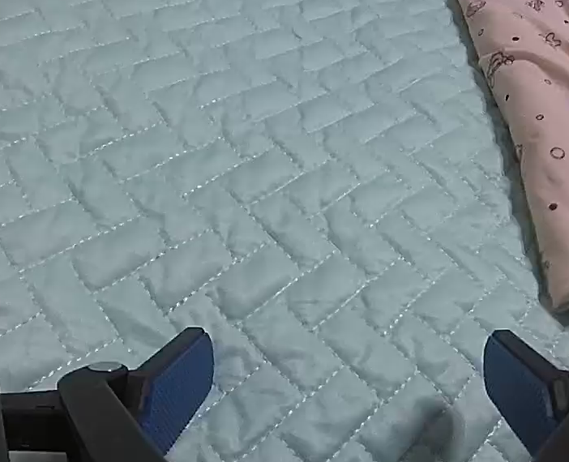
Quick one: pixel (369, 164) or pixel (361, 17), which is farther out from the camera?

pixel (361, 17)

Now find how far pixel (217, 441) is from pixel (555, 206). [cm]

approx. 16.5 cm

Where along the depth axis is pixel (555, 206), counting from the camera in cm?

approx. 22.9 cm

If I'm looking through this camera, how far away is pixel (217, 441) in cm?

approx. 14.5 cm

Say how much deeper pixel (143, 27) sits than pixel (183, 184). [cm]

approx. 4.4 cm

If I'm looking through this camera, how far away is pixel (199, 422) in cm?

approx. 14.7 cm

From pixel (369, 164), how far is pixel (143, 27) in cm?

approx. 11.0 cm

